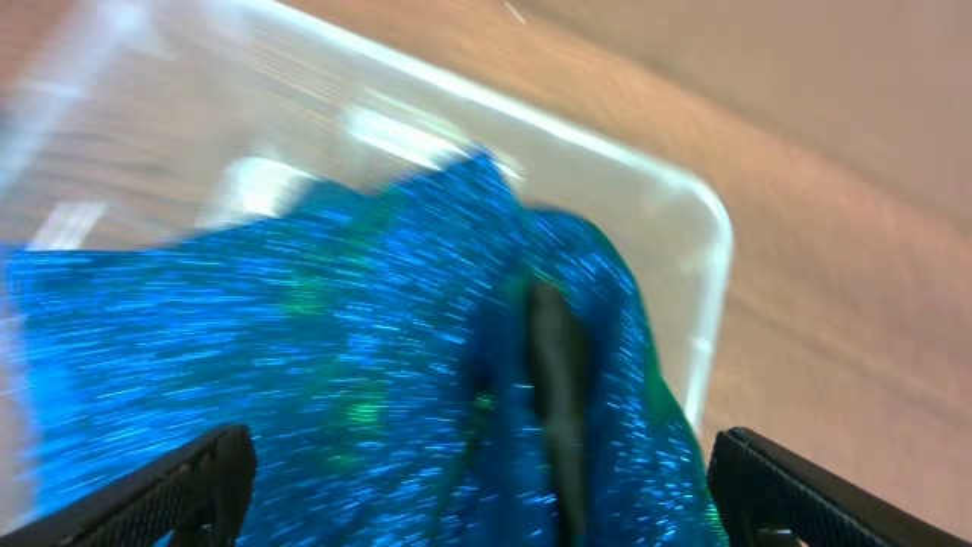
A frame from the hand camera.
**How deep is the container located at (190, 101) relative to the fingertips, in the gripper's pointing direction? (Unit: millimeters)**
I'd say 269 millimeters.

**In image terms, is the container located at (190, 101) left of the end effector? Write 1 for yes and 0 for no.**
1

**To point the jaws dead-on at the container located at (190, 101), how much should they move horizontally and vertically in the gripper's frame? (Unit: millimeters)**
Shift 195 millimeters to the left and 39 millimeters up.

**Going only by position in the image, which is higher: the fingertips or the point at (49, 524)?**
The fingertips are higher in the image.

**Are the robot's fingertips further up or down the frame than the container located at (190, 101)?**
The robot's fingertips are further down in the frame.

